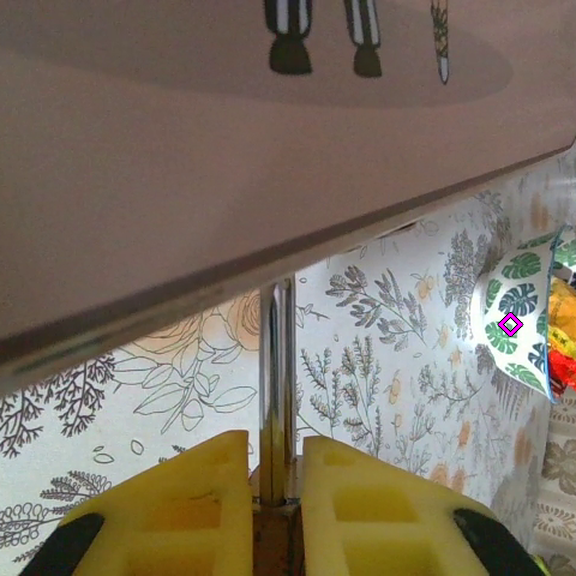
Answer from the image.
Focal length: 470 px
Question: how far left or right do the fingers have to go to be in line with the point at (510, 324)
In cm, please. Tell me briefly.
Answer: 15.1 cm right, more or less.

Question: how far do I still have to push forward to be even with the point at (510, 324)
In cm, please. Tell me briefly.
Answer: About 18.8 cm, forward only.

